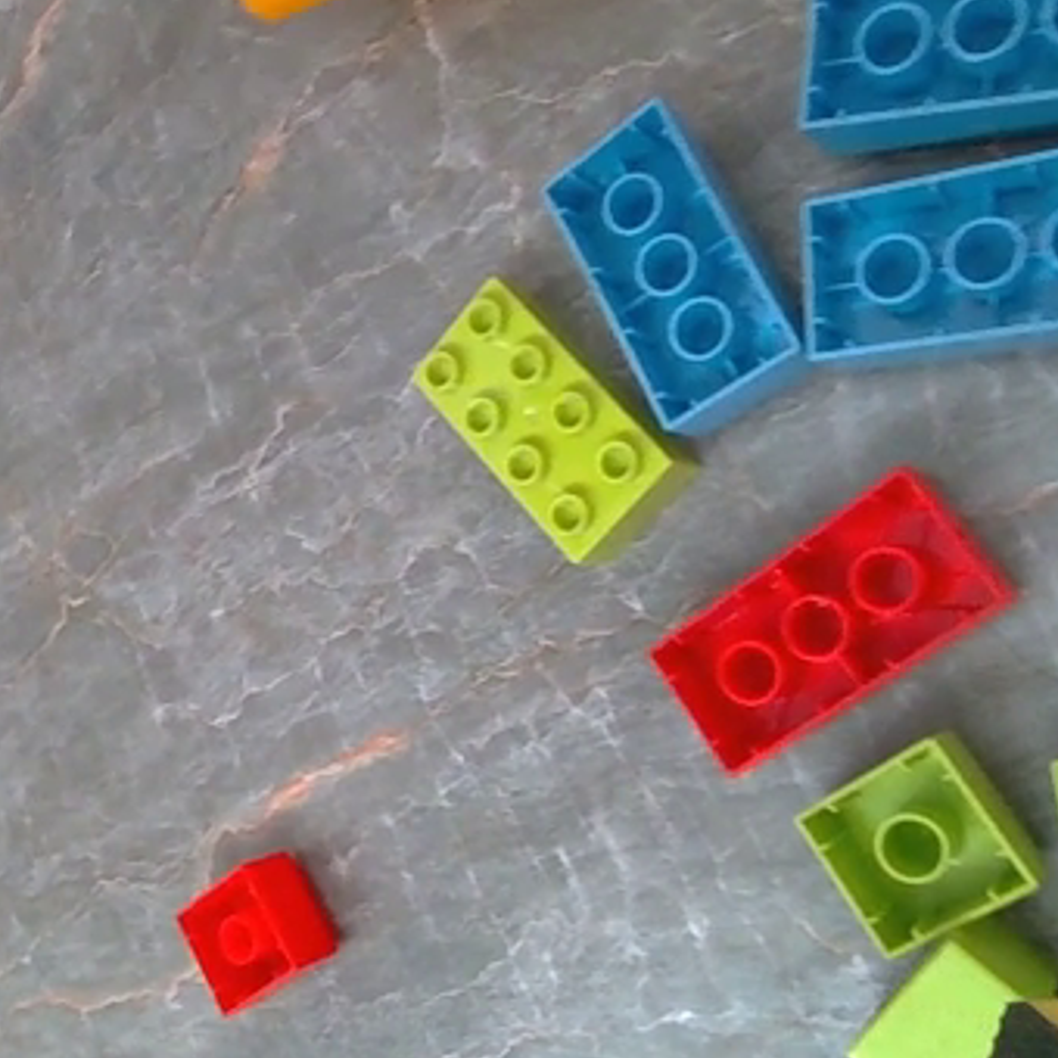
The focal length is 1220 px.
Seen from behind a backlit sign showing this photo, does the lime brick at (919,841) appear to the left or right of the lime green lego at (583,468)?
left
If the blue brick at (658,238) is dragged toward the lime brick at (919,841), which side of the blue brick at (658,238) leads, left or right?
right
